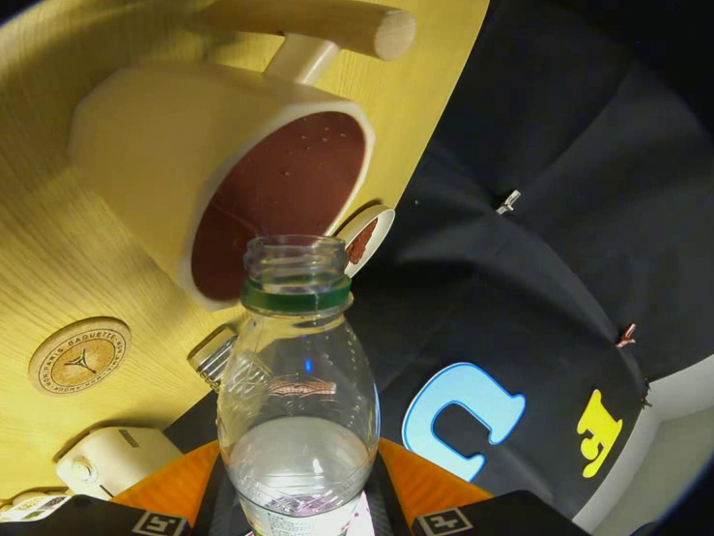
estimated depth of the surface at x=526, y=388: 75.4 cm
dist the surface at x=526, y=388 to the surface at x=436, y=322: 36.3 cm
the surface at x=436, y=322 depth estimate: 79.3 cm
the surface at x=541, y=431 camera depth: 69.4 cm
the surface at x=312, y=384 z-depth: 8.6 cm
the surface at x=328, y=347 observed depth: 9.0 cm
